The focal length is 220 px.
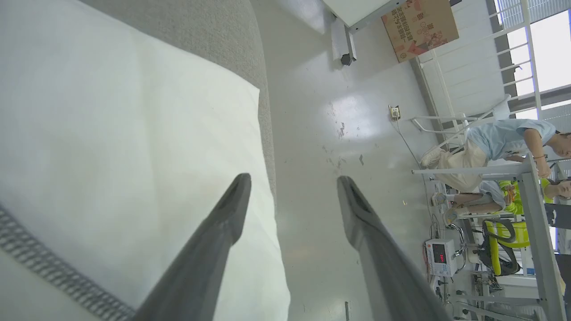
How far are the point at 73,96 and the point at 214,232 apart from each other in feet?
0.352

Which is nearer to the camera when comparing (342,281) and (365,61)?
(342,281)

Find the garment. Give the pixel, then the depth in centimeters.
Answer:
[124,147], 12.2 centimeters

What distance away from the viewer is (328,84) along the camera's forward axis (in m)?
1.060

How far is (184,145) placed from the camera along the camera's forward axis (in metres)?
0.150

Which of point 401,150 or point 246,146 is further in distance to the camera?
point 401,150

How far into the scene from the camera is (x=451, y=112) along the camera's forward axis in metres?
2.747

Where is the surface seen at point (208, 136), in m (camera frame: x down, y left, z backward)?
(-0.017, 0.058, -0.165)

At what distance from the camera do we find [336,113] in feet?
3.491

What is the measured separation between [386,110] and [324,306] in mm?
1354

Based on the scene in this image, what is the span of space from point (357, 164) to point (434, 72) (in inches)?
93.00

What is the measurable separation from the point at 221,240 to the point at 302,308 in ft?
2.463

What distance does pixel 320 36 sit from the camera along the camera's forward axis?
1.109 metres

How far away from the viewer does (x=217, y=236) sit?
0.075 meters

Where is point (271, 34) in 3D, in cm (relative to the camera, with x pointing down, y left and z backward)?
(-47.6, 5.6, -82.7)

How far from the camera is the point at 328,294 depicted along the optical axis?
0.773m

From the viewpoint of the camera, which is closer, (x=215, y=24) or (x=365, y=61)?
(x=215, y=24)

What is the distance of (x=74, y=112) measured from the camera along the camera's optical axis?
107mm
